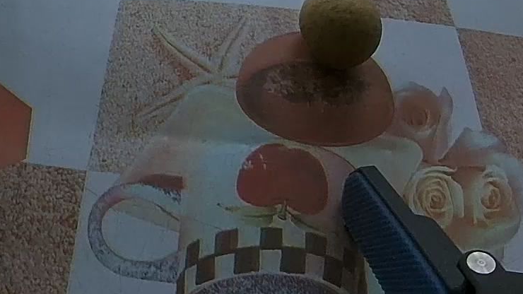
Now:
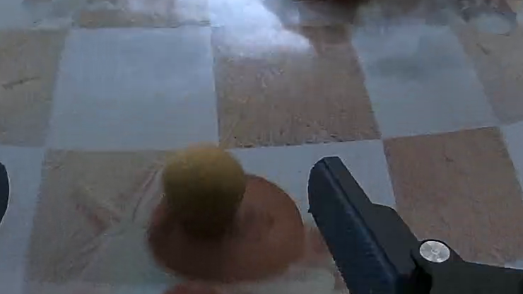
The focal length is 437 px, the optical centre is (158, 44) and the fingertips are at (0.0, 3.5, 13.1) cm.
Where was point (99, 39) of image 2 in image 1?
out of view
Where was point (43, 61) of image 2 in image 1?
out of view
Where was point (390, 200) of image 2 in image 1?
[466, 84]
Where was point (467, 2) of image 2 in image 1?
out of view
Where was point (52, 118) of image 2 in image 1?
out of view
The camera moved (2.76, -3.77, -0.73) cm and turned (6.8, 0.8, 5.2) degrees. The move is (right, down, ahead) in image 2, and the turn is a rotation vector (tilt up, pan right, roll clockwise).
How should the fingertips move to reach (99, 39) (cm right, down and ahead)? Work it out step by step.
Same point in image 1: out of view, so can't triangulate
Estimated depth ~ 19.8 cm
Right of the camera = (x - centre x) * depth / focal length = (99 - 158) * 19.8 / 437 = -2.7 cm
Down from the camera = (y - centre y) * depth / focal length = (39 - 44) * 19.8 / 437 = -0.2 cm
Offset = (right, down, depth) - fingertips = (-2.7, -0.2, 19.8) - (0.0, 3.5, 13.1) = (-2.7, -3.7, 6.7) cm
Is that point where the fingertips would close? no
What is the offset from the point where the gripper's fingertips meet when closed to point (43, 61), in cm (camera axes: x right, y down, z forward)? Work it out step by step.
Same point in image 1: out of view, so can't triangulate
Estimated depth ~ 19.1 cm
Right of the camera = (x - centre x) * depth / focal length = (43 - 158) * 19.1 / 437 = -5.0 cm
Down from the camera = (y - centre y) * depth / focal length = (61 - 44) * 19.1 / 437 = 0.7 cm
Offset = (right, down, depth) - fingertips = (-5.0, 0.7, 19.1) - (0.0, 3.5, 13.1) = (-5.0, -2.8, 6.0) cm
Is that point where the fingertips would close? no
